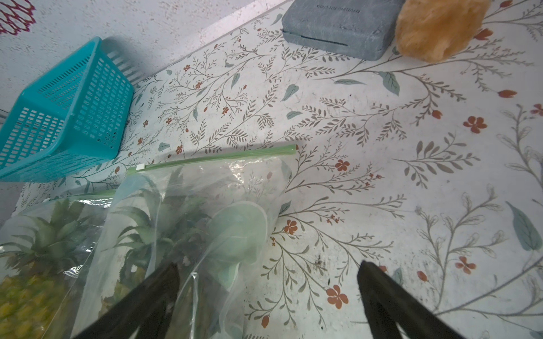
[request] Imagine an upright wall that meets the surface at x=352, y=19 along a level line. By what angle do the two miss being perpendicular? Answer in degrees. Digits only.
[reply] 1
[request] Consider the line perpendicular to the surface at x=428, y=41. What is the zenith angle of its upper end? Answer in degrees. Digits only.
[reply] 73
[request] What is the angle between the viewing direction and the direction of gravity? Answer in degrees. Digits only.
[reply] 30
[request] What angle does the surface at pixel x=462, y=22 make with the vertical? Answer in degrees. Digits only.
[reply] 29
